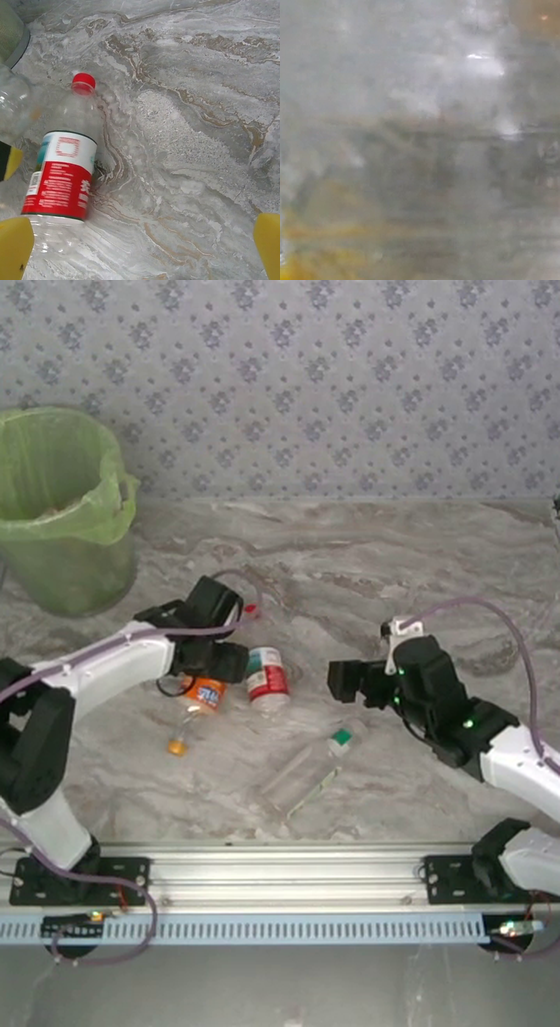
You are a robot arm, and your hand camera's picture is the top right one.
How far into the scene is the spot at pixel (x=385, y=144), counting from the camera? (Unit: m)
0.147 m
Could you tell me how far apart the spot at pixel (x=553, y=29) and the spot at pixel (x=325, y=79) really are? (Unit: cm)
7.0 cm
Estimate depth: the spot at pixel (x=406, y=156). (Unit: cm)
14.6 cm
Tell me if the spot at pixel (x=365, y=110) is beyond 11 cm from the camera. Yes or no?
yes
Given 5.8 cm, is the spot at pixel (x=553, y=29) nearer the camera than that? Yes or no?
no
